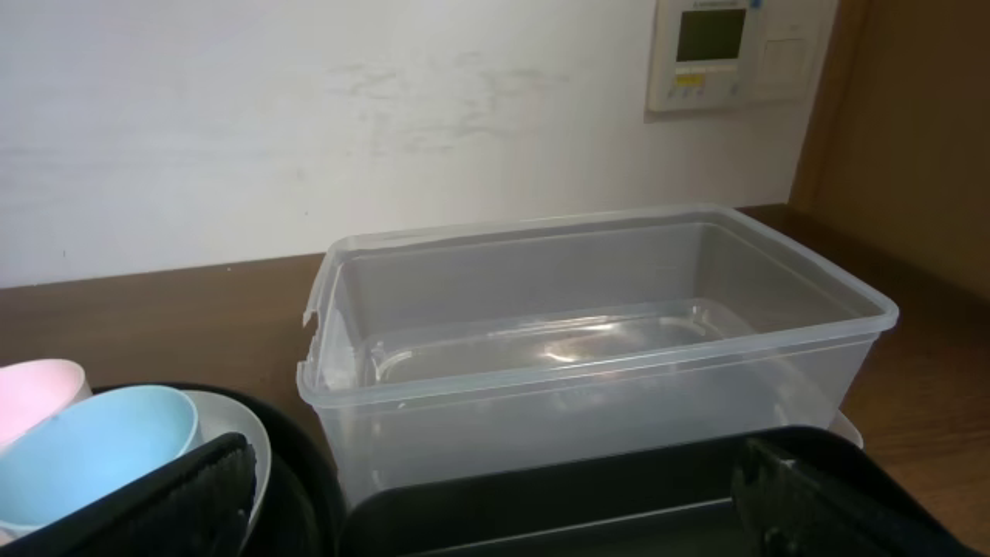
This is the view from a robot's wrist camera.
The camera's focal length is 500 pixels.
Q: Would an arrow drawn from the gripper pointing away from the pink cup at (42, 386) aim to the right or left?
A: right
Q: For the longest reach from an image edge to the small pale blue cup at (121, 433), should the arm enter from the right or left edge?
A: right
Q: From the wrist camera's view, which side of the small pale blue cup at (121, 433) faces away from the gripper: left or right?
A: left
